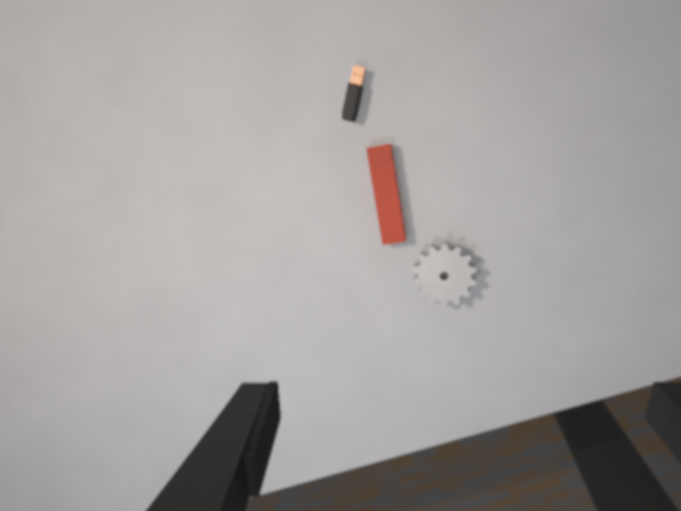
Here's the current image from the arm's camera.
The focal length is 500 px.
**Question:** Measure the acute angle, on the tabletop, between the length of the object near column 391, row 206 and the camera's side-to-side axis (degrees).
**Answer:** 79

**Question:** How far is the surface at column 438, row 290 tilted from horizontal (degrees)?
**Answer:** 0

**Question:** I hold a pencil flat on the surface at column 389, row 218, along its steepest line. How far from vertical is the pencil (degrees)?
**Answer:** 90

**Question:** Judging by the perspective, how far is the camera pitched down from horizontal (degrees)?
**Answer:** 75

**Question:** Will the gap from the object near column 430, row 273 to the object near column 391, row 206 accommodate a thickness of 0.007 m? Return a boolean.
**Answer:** True

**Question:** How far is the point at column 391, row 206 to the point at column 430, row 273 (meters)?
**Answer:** 0.058

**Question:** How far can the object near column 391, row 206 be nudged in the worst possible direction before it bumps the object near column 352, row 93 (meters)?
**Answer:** 0.021

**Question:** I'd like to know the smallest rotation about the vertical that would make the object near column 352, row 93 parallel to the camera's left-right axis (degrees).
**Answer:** 77

